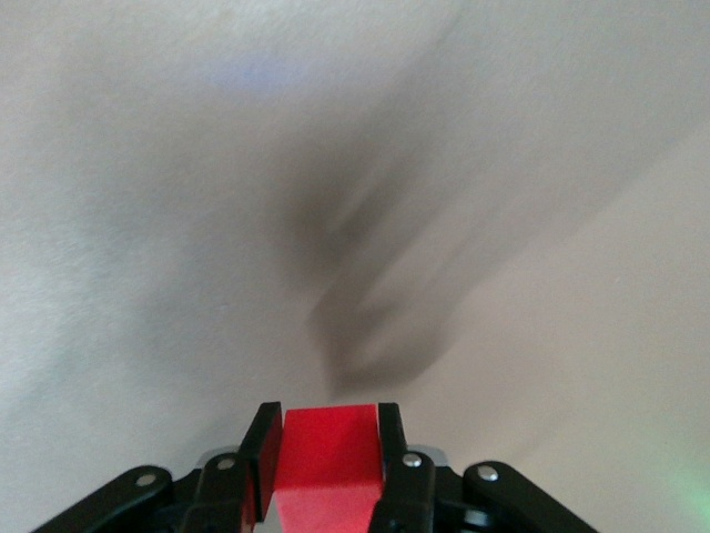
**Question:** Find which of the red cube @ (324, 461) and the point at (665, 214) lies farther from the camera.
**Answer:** the point at (665, 214)

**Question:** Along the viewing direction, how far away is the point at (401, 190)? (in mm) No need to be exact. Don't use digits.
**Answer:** one hundred fifty-nine millimetres

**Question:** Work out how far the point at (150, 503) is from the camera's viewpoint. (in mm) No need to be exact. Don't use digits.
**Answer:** one hundred two millimetres

